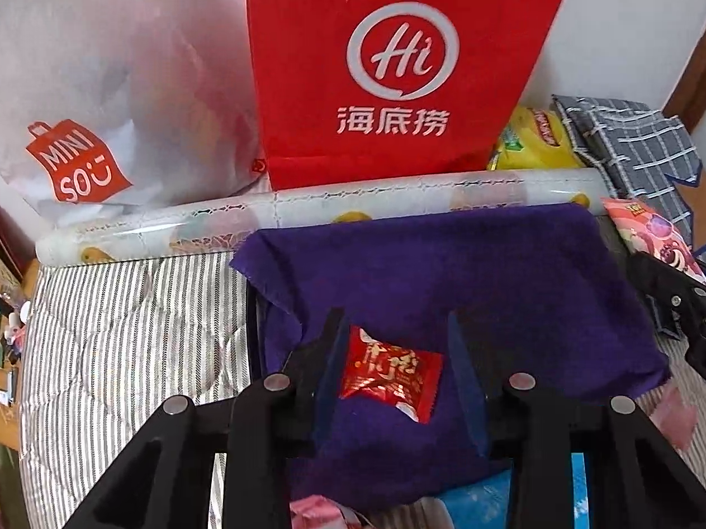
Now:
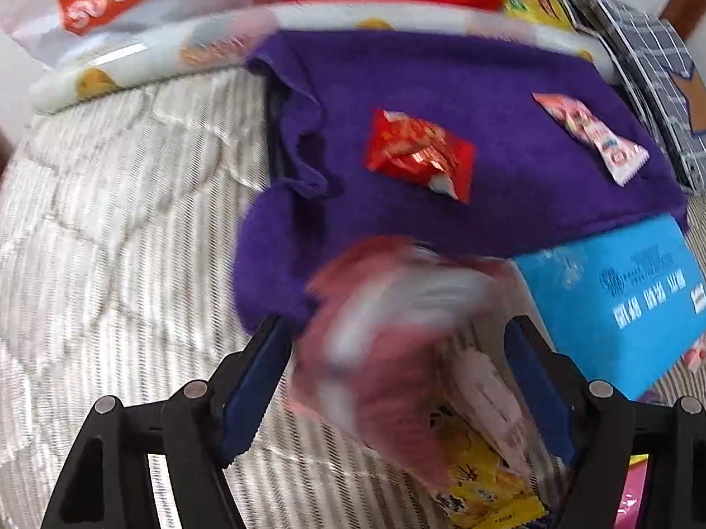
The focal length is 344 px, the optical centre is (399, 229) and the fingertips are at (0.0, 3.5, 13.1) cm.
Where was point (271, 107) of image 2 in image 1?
[257, 315]
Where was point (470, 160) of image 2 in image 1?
[436, 374]
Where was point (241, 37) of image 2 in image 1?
[224, 235]
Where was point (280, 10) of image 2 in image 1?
[259, 206]
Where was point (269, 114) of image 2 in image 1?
[255, 325]
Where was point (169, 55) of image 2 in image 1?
[160, 245]
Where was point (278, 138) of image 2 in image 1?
[263, 360]
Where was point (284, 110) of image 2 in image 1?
[269, 320]
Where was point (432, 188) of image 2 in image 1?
[398, 409]
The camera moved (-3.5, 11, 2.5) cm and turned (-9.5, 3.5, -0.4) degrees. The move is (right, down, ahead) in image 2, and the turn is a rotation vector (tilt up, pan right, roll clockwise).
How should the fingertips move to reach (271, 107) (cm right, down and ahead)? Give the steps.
Match in image 1: (257, 315)
Lens distortion: too large to triangulate
Estimated depth ~ 18.8 cm
Right of the camera ~ -7.7 cm
Down from the camera ~ -7.4 cm
From the fingertips = (right, down, depth) - fingertips = (-7.7, -7.4, 18.8) - (0.0, 3.5, 13.1) = (-7.7, -10.9, 5.7) cm
Between the fingers? no
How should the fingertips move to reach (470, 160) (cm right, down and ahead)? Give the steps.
Match in image 1: (436, 374)
Lens distortion: too large to triangulate
Estimated depth ~ 21.9 cm
Right of the camera ~ 4.7 cm
Down from the camera ~ -4.6 cm
From the fingertips = (right, down, depth) - fingertips = (4.7, -4.6, 21.9) - (0.0, 3.5, 13.1) = (4.7, -8.1, 8.8) cm
Between the fingers? no
